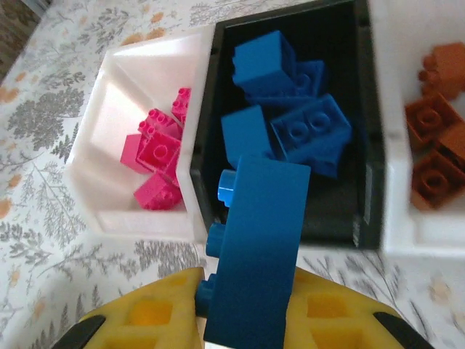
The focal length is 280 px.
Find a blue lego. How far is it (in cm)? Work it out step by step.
Location: (249, 292)
Opposite edges: (207, 246), (296, 260)
Span in the image = sqrt((296 - 207)^2 + (260 - 246)^2) = 90 px
Actual span: about 2.6 cm
Distance = focal length * actual span / span in the image = 280 * 2.6 / 90 = 8.1 cm
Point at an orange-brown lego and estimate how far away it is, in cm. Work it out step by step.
Location: (430, 115)
Opposite edges: (414, 101), (438, 135)
Span in the image = sqrt((438 - 414)^2 + (135 - 101)^2) = 42 px
Actual span: about 3.0 cm
Distance = focal length * actual span / span in the image = 280 * 3.0 / 42 = 20.0 cm
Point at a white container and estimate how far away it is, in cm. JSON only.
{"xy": [141, 76], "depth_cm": 30.5}
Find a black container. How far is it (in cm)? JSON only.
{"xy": [327, 30], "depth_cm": 21.4}
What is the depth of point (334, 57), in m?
0.22
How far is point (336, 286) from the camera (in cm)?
7.5
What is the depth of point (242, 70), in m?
0.21
